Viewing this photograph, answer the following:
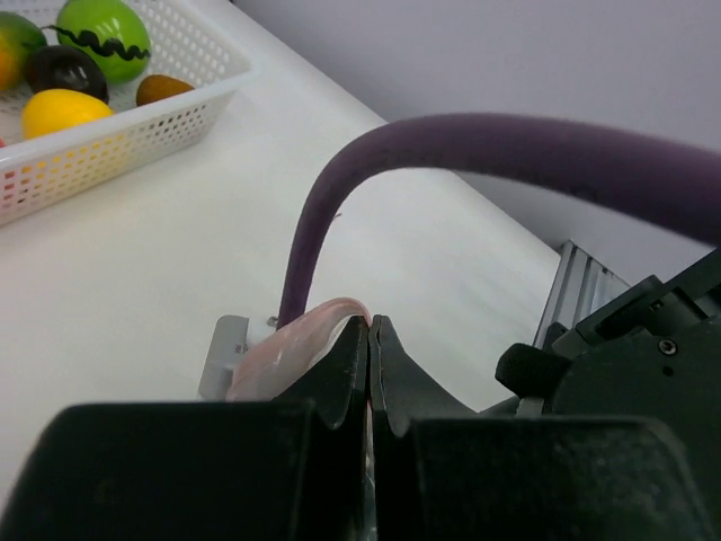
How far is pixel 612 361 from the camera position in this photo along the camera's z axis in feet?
0.376

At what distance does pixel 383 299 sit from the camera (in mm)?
468

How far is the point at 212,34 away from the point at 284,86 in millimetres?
190

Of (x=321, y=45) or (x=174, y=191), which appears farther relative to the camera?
(x=321, y=45)

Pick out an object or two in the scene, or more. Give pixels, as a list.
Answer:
- purple cable (451, 141)

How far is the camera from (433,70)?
0.663 m

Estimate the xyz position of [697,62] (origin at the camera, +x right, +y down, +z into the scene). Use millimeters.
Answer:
(393, -247, 516)

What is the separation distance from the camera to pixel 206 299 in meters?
0.380

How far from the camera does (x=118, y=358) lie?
1.053 feet

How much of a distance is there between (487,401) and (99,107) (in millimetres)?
443

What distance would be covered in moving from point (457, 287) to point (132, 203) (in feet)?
1.184

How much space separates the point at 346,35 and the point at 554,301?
20.38 inches

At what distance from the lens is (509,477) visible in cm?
3.1

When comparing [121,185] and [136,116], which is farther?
[121,185]

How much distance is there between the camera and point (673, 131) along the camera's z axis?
1.844 ft

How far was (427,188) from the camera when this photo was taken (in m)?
0.635

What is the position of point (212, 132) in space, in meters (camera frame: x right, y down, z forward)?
(-0.180, -0.162, 0.511)

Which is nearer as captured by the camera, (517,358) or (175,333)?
(517,358)
